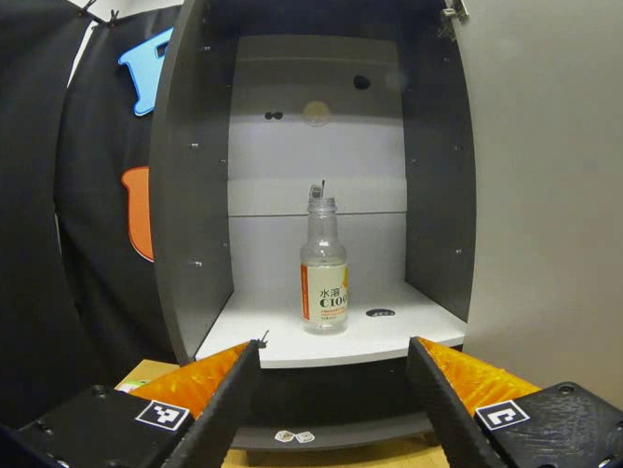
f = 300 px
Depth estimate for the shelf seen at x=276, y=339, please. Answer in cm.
35.3 centimetres
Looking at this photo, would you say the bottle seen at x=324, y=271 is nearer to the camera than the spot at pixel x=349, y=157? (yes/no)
Yes
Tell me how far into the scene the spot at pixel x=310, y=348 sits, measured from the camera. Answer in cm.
32.9 centimetres
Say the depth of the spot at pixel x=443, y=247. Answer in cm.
40.5 centimetres
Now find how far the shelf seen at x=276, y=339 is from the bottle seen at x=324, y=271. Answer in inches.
4.6 inches
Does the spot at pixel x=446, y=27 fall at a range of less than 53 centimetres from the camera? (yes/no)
Yes
